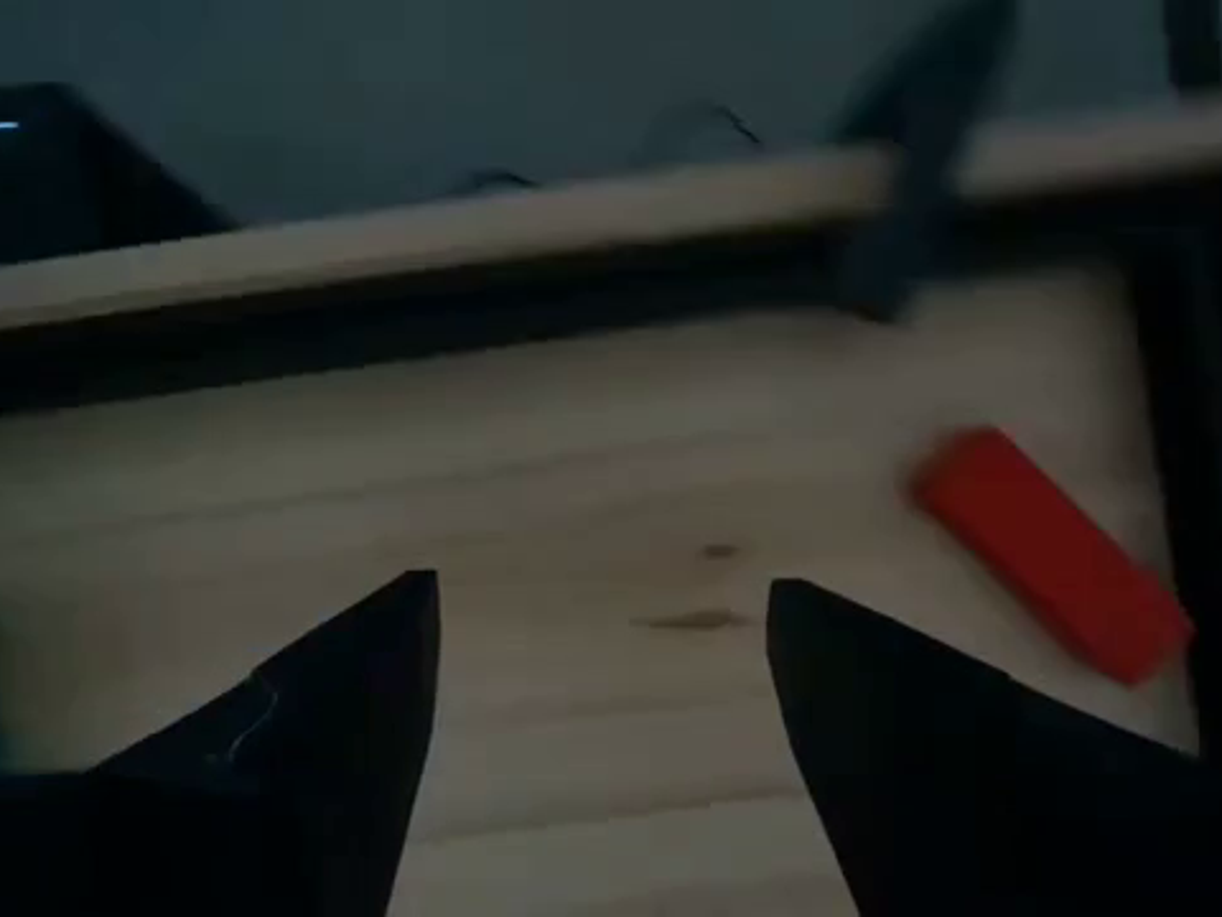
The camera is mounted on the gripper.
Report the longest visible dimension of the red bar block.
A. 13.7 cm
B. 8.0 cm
B.
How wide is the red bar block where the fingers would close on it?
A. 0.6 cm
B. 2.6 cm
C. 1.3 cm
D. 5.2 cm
B.
